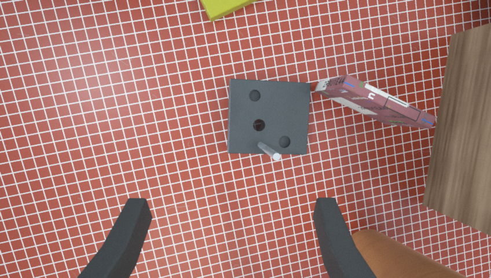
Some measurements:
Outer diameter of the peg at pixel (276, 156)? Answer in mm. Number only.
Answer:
5
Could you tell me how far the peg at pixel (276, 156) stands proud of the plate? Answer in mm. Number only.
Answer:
55
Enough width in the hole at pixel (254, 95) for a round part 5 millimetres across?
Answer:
Yes.
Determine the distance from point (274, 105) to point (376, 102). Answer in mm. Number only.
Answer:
73
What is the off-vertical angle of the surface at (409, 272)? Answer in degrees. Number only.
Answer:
7
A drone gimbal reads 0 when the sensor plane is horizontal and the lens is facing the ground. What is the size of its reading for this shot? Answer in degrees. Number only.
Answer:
10
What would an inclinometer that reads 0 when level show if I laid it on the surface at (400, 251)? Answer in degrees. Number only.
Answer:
83
